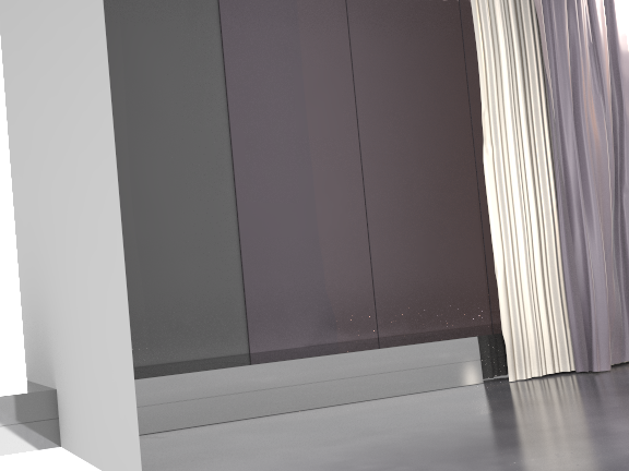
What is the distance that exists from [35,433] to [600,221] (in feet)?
12.0

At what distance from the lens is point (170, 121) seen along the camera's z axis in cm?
651

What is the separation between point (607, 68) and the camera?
6.42m

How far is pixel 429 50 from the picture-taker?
7404mm

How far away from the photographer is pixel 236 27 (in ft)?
22.1

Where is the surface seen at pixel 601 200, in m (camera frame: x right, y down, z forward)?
(1.87, -0.23, 6.30)

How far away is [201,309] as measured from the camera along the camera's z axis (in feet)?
21.2

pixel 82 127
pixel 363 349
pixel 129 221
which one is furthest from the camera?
pixel 129 221

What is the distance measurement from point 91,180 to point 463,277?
3.96 metres

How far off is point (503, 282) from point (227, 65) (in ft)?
7.87

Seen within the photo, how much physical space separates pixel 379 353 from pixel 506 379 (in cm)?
93

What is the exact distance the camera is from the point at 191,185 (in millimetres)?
6525

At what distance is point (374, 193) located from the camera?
709cm

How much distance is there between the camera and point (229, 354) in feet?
21.4

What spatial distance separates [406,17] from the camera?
7.35 m

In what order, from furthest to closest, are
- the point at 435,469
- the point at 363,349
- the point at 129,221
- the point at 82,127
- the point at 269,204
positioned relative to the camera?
the point at 269,204
the point at 129,221
the point at 363,349
the point at 82,127
the point at 435,469

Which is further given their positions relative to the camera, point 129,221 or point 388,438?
point 129,221

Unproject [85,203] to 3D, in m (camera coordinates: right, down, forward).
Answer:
(-0.98, -0.14, 4.13)

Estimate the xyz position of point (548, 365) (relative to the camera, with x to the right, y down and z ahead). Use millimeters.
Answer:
(1499, 836, 6188)

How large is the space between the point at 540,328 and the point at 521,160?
1.09m

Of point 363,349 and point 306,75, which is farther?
point 306,75

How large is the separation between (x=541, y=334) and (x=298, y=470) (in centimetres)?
287
